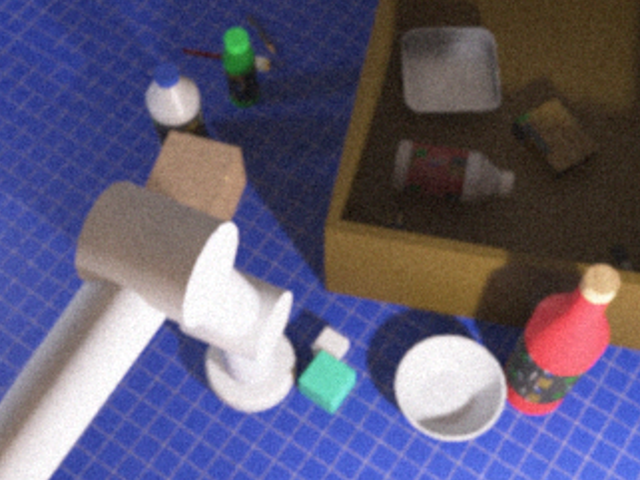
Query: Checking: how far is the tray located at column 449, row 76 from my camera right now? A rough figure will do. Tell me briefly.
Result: 125 centimeters or so.
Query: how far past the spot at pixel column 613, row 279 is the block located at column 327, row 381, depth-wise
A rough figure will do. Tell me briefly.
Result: Approximately 22 centimeters.
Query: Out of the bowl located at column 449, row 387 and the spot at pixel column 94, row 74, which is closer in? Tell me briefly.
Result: The bowl located at column 449, row 387 is closest.
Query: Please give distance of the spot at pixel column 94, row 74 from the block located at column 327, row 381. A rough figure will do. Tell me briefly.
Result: About 58 centimeters.
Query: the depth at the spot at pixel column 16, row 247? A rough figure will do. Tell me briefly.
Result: Close to 115 centimeters.
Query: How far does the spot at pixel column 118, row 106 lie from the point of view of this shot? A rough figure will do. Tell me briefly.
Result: Somewhere near 125 centimeters.
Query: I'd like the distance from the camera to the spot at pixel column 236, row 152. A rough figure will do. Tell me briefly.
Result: That's 111 centimeters.
